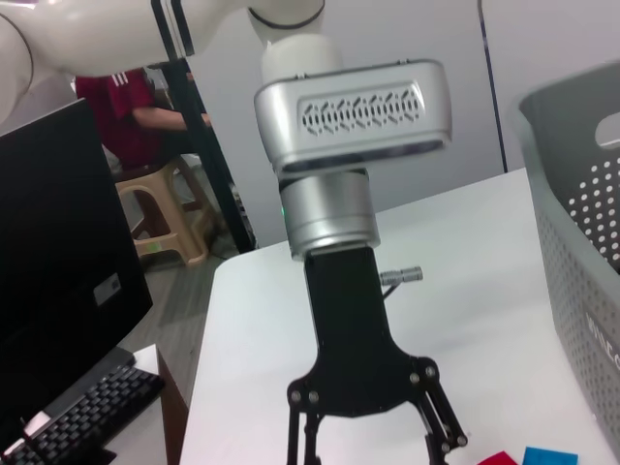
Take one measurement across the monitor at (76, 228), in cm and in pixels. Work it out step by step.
True span ≈ 38.3 cm
Edge pixels: (76, 102), (76, 380)
Apparent span = 380 - 102 = 278 px
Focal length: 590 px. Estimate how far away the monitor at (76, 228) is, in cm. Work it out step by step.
Distance = focal length · true span / apparent span = 590 · 38.3 / 278 = 81.3 cm
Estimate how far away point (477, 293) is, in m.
0.552
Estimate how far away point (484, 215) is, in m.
0.669
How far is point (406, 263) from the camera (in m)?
0.634
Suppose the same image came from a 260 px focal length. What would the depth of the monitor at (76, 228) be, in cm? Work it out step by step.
Distance = focal length · true span / apparent span = 260 · 38.3 / 278 = 35.8 cm
